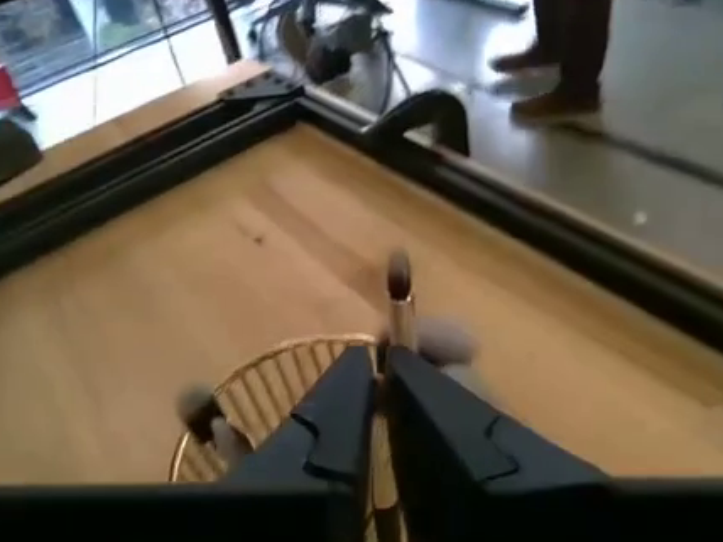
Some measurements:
The spot at pixel [416, 451] is how far from the camera?
Approximately 82 millimeters
Tell me the distance from the viewpoint to the spot at pixel [38, 355].
Approximately 323 millimeters
Which sits in front relative to the camera, the spot at pixel [696, 65] or the spot at pixel [659, 257]?
The spot at pixel [659, 257]
In this picture, how far from the camera is the spot at pixel [21, 441]?
Approximately 278 millimeters
